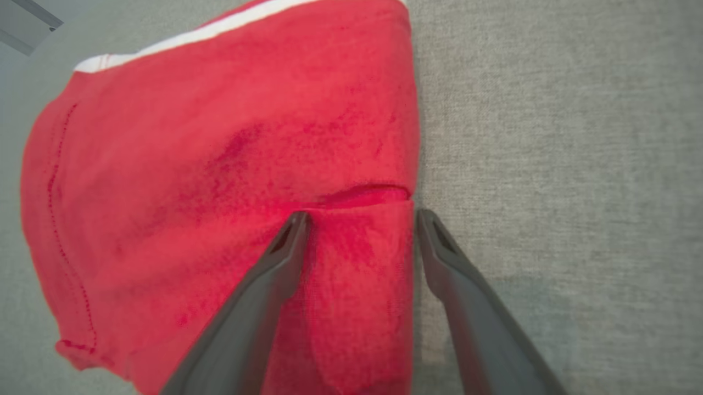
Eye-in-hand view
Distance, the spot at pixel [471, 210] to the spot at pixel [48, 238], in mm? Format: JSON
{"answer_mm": 245}
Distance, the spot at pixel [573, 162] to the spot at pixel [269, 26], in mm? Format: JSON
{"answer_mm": 160}
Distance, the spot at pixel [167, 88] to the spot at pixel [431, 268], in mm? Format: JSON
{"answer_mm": 181}
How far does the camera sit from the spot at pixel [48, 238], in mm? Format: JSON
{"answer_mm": 161}
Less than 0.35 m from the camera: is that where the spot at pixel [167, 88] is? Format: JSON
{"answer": true}
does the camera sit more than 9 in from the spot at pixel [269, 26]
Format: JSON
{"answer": false}
